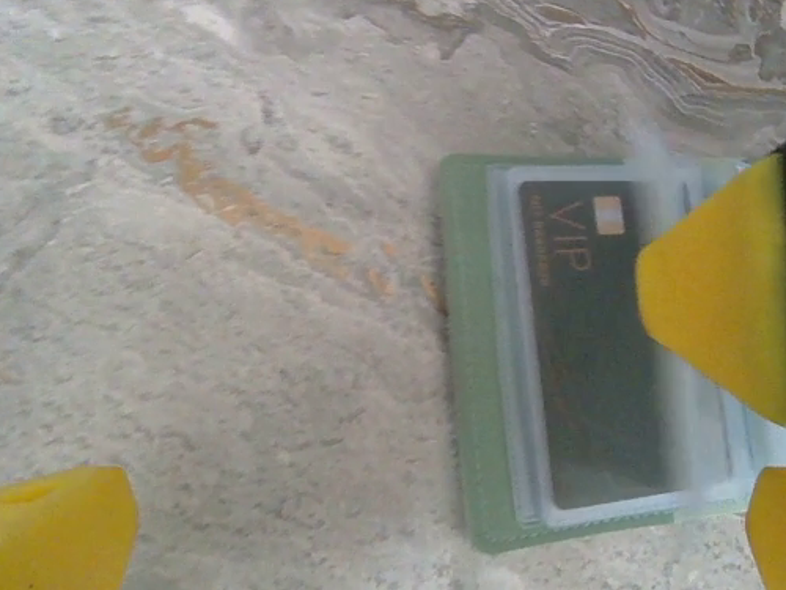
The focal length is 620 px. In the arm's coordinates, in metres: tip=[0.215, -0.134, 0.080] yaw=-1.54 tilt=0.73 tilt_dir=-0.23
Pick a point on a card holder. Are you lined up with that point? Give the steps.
Card holder: pixel (467, 364)
Going straight down, the gripper lands at: (382, 472)
Offset right in the picture ≈ 0.021 m
Offset up in the picture ≈ 0.027 m
Picture right, in the arm's axes = (cos(yaw), sin(yaw)) = (cos(-1.54), sin(-1.54)) = (0.031, -1.000)
Picture up, in the arm's axes = (-sin(yaw), cos(yaw)) = (1.000, 0.031)
Move = offset right · picture right + offset up · picture up = 0.021 · (0.031, -1.000) + 0.027 · (1.000, 0.031) = (0.028, -0.020) m
Goal = tip + move = (0.215, -0.134) + (0.028, -0.020) = (0.243, -0.154) m
Distance to move = √(0.028² + (-0.020)²) = 0.034 m
Lined up (within 0.02 m)? 0.034 ≥ 0.02, so no
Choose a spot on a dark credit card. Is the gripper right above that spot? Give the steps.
Dark credit card: pixel (599, 354)
Going straight down, the gripper lands at: (382, 472)
Offset right in the picture ≈ 0.056 m
Offset up in the picture ≈ 0.029 m
Picture right, in the arm's axes = (cos(yaw), sin(yaw)) = (cos(-1.54), sin(-1.54)) = (0.031, -1.000)
Picture up, in the arm's axes = (-sin(yaw), cos(yaw)) = (1.000, 0.031)
Move = offset right · picture right + offset up · picture up = 0.056 · (0.031, -1.000) + 0.029 · (1.000, 0.031) = (0.031, -0.055) m
Goal = tip + move = (0.215, -0.134) + (0.031, -0.055) = (0.246, -0.189) m
Distance to move = √(0.031² + (-0.055)²) = 0.063 m
Lined up (within 0.02 m)? 0.063 ≥ 0.02, so no
